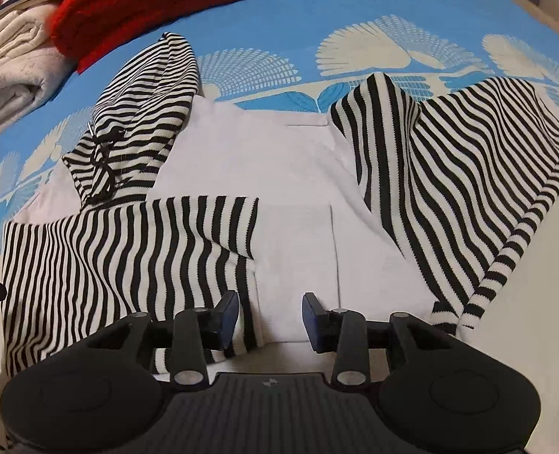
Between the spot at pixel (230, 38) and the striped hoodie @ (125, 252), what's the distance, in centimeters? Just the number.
39
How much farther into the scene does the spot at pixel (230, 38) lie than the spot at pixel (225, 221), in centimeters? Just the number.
18
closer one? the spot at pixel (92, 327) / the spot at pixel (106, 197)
spot at pixel (92, 327)
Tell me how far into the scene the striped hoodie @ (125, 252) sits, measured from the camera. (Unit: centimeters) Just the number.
22
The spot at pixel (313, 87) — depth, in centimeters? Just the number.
29
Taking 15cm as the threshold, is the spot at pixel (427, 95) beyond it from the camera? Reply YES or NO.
YES
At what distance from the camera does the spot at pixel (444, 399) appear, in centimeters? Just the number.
4
